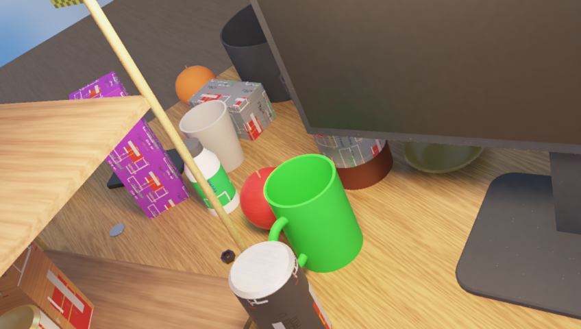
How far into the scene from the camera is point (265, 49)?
888 millimetres

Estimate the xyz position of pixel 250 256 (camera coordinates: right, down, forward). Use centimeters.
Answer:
(-3.8, 8.7, 52.3)

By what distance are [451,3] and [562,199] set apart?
0.228 meters

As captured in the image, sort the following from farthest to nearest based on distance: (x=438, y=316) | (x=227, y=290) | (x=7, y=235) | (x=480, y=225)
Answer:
1. (x=227, y=290)
2. (x=480, y=225)
3. (x=438, y=316)
4. (x=7, y=235)

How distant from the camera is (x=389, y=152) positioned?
28.55 inches

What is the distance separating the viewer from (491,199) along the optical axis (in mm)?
617

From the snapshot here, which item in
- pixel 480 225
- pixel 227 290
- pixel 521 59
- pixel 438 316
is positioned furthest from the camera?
pixel 227 290

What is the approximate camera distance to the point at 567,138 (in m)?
0.462

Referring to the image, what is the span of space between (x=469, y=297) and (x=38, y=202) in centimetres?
40.3

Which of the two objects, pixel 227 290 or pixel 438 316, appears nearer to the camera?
pixel 438 316

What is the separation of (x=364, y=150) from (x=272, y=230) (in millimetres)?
174

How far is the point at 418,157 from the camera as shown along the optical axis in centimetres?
71.9

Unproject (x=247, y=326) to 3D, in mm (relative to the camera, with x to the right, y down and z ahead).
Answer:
(-48, 180, 614)

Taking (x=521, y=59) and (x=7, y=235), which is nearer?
(x=7, y=235)

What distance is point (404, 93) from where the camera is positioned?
517 millimetres

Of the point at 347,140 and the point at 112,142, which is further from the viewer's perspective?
the point at 347,140

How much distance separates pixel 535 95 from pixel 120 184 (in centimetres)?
68.9

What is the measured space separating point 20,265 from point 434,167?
497 millimetres

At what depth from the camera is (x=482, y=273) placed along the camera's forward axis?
551 millimetres

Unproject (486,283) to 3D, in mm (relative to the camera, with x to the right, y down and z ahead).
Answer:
(191, 116, 542)

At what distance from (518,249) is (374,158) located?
8.25 inches

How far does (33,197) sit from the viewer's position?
0.417 m

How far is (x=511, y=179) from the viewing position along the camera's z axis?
629 mm
